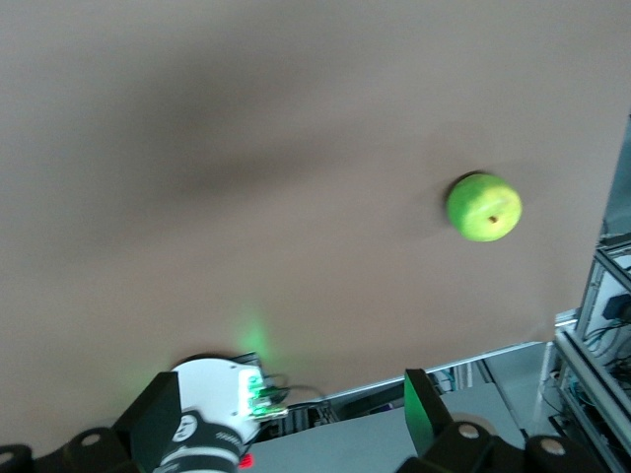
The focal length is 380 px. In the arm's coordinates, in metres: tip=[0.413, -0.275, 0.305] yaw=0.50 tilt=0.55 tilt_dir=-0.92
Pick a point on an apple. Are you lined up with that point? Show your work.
Apple: pixel (483, 204)
Going straight down, the gripper lands at: (277, 116)
Error right in the image ~ 0.230 m
Error up in the image ~ -0.092 m
Image right, in the arm's axes = (cos(yaw), sin(yaw)) = (cos(0.50), sin(0.50)) = (0.878, 0.479)
Image up, in the arm's axes = (-sin(yaw), cos(yaw)) = (-0.479, 0.878)
Move = error right * image right + error up * image up = 0.230 * (0.878, 0.479) + (-0.092) * (-0.479, 0.878) = (0.246, 0.029) m
Goal = tip + move = (0.413, -0.275) + (0.246, 0.029) = (0.659, -0.246) m
Distance to move = sqrt(0.246**2 + 0.029**2) = 0.248 m
Lined up (within 0.02 m)? 0.248 >= 0.02, so no
